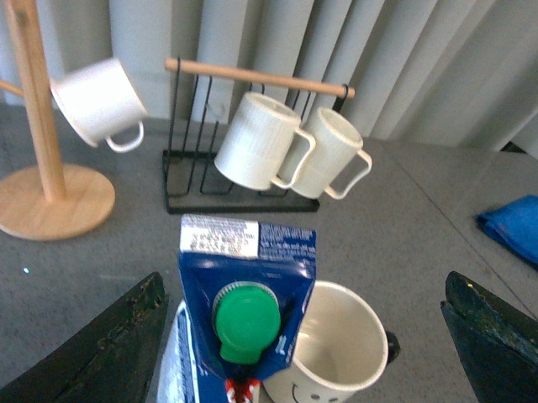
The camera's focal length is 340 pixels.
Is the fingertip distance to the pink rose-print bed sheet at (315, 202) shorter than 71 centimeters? No pink rose-print bed sheet in view, so I can't say.
If the end effector travels 40 centimeters straight along where it's pointed, does it stop short of the small plain white cup at (96, 100)? No.
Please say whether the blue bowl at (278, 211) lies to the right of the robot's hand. I don't see a blue bowl.
